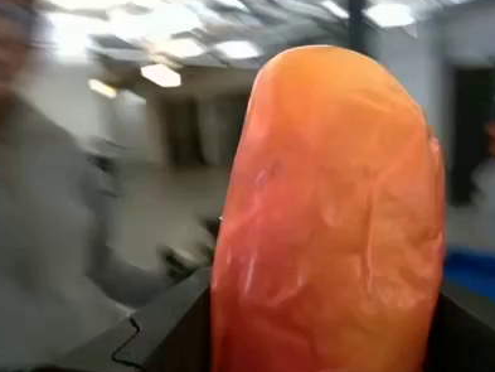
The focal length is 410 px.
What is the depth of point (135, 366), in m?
0.058
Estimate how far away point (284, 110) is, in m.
0.086
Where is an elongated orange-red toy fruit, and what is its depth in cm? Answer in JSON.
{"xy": [330, 255], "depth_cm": 8.1}
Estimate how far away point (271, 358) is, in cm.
8.1
